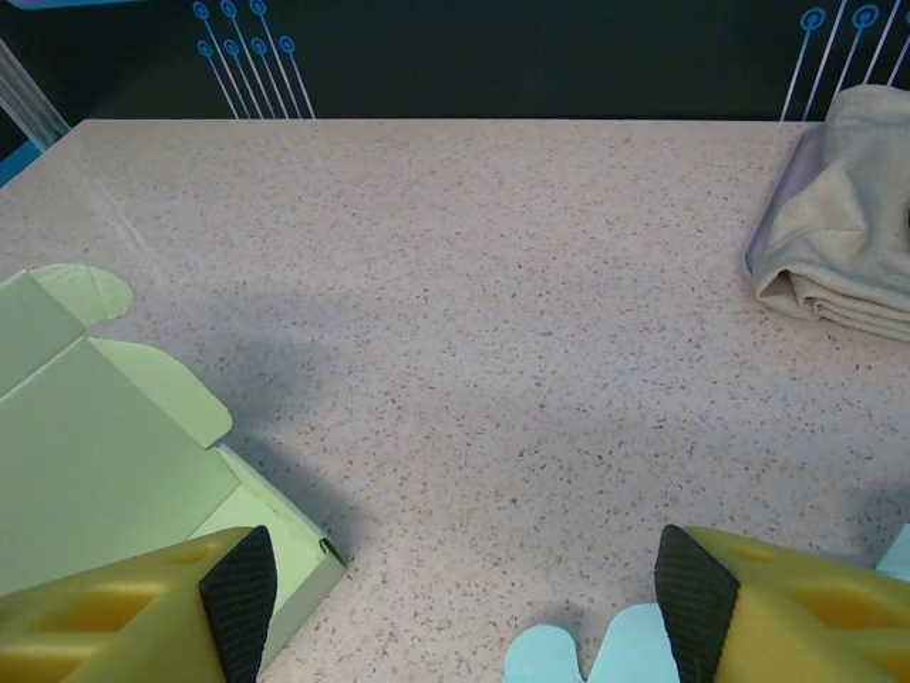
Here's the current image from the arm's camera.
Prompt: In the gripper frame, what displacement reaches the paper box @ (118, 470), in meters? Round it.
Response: 0.18 m to the left, 0.12 m down and 0.17 m forward

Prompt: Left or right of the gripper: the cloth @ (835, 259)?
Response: right

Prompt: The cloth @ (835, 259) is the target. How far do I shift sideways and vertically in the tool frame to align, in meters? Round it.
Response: 0.24 m to the right and 0.04 m down

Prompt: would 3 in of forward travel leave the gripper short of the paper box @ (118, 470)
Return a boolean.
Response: true

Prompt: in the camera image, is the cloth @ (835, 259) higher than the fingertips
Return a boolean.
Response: true

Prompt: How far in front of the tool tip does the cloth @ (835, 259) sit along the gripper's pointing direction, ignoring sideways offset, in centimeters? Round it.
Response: around 28 cm

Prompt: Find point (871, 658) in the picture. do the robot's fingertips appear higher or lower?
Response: higher

